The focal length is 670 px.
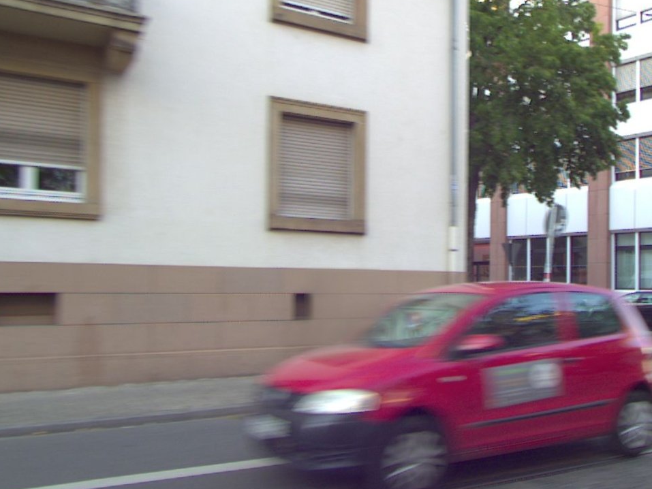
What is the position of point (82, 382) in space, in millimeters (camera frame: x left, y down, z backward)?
(3328, 1835, -9490)

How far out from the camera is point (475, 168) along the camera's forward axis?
19.8 m

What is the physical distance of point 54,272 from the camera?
9.45 m

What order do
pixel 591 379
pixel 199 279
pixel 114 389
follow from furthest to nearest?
pixel 199 279, pixel 114 389, pixel 591 379

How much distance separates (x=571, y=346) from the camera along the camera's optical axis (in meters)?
5.49

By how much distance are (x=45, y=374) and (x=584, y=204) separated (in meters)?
27.0

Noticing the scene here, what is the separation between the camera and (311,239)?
1115 cm

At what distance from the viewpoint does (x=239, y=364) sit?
10542 mm

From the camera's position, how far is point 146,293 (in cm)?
997

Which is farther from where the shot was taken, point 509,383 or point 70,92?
point 70,92

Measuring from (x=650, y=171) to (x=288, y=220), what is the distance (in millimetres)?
23246

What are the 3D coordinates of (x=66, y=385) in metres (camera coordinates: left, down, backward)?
(3.46, 1.82, -9.26)

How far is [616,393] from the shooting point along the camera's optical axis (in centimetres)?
557

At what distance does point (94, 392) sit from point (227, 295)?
8.11ft

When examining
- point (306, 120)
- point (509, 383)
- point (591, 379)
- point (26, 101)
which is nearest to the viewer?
point (509, 383)

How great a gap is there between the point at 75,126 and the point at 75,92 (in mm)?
452

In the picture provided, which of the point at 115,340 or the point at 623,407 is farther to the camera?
the point at 115,340

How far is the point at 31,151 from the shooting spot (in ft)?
31.5

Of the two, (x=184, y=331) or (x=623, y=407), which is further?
(x=184, y=331)

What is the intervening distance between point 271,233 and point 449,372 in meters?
6.33

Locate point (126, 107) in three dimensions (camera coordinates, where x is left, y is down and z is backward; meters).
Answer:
(2.83, -1.87, -9.97)

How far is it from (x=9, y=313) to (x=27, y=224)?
47.7 inches

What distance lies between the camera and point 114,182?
32.4 ft
